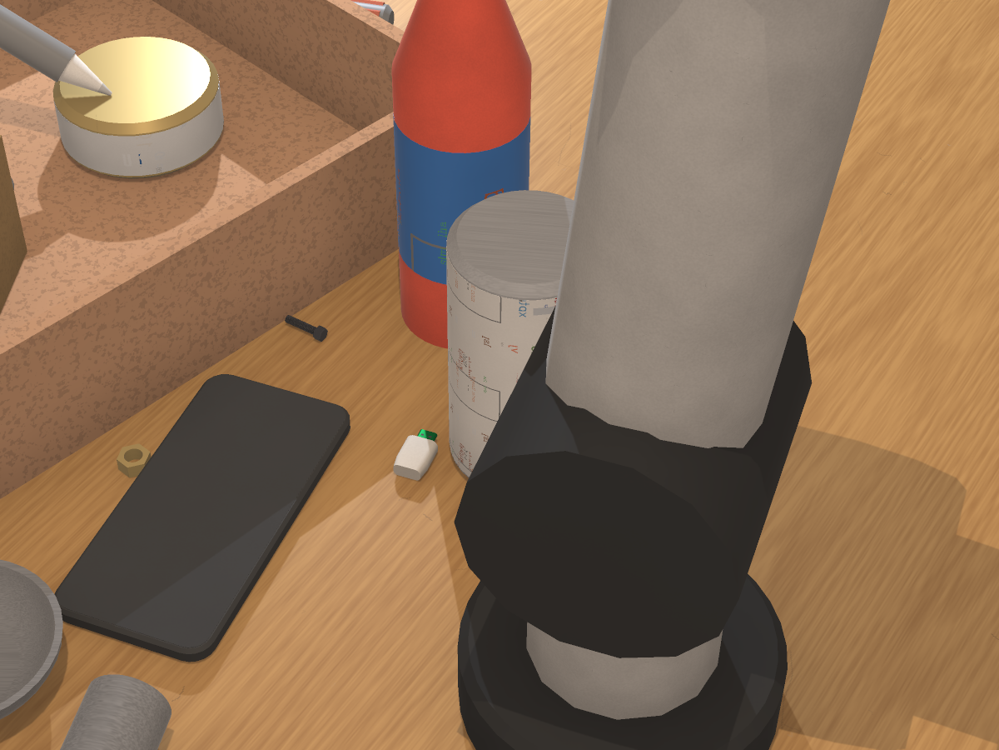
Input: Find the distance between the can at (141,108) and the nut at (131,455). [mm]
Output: 212 mm
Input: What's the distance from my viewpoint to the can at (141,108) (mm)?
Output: 935 mm
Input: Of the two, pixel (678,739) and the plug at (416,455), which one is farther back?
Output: The plug at (416,455)
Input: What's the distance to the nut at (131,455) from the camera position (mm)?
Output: 810 mm
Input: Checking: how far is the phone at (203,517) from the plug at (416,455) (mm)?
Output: 96 mm
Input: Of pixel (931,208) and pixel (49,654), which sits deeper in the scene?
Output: Pixel (931,208)
